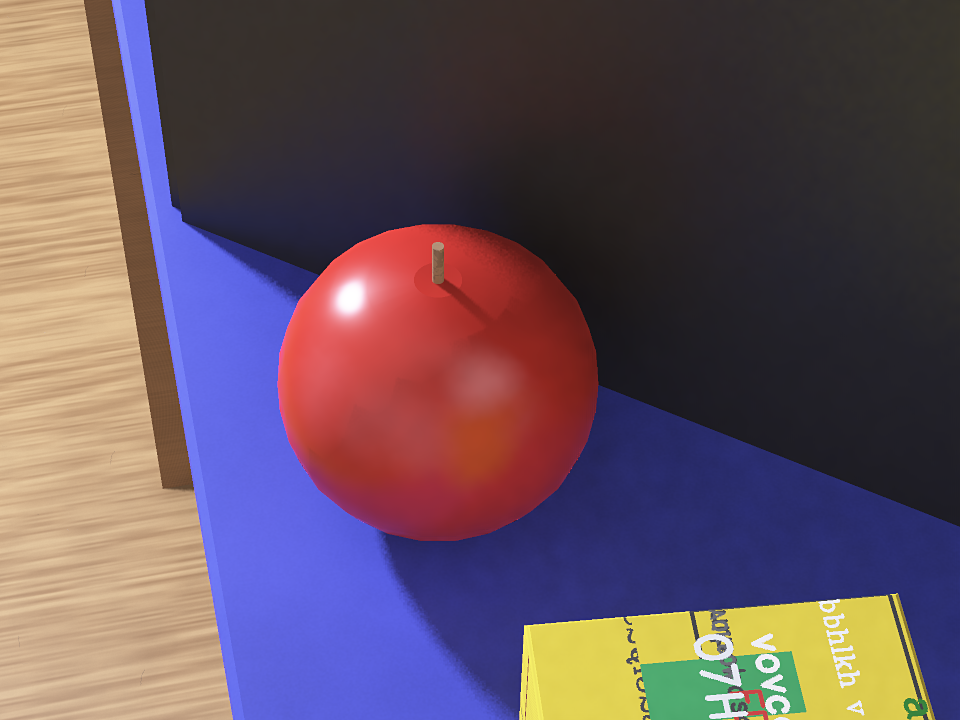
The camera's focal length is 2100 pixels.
**Question:** closer to camera: the spot at (458, 351) or the spot at (365, 191)?
**Answer:** the spot at (458, 351)

**Question:** how much deeper in the frame is the spot at (141, 70) than the spot at (677, 606)
**Answer:** about 118 millimetres

**Question:** How far does the camera sit from the spot at (276, 410)?
**Answer:** about 506 millimetres

**Question:** How far into the scene is the spot at (352, 66), counting from the camera?
**Answer:** about 476 millimetres

